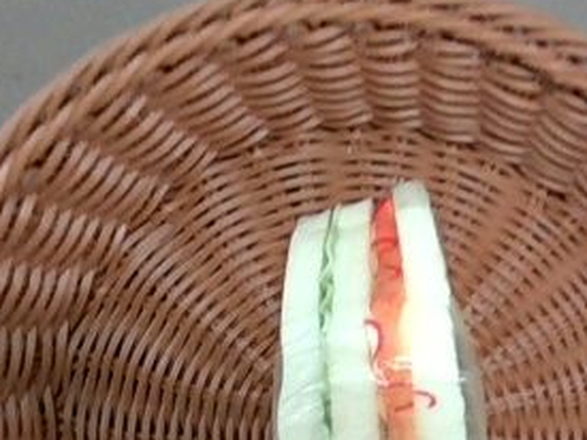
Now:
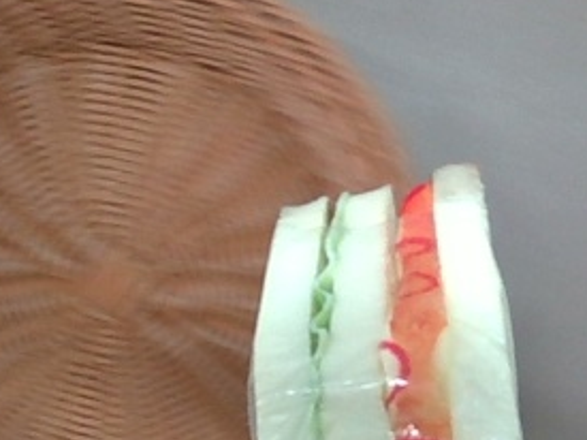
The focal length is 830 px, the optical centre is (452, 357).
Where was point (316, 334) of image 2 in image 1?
moved
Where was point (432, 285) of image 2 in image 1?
moved
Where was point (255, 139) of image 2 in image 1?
[582, 291]
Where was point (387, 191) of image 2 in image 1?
moved
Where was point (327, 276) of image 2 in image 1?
moved
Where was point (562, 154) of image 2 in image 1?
out of view
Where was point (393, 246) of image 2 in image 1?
moved
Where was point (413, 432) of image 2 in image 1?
moved
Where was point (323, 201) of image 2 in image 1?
moved
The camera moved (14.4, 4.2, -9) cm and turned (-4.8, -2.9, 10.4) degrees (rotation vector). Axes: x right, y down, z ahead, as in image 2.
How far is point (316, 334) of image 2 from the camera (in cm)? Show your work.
Match in image 1: it moved, so can't triangulate
Depth by eye ≈ 15.8 cm
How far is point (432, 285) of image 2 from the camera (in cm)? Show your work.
Match in image 1: it moved, so can't triangulate
Depth by eye ≈ 16.2 cm
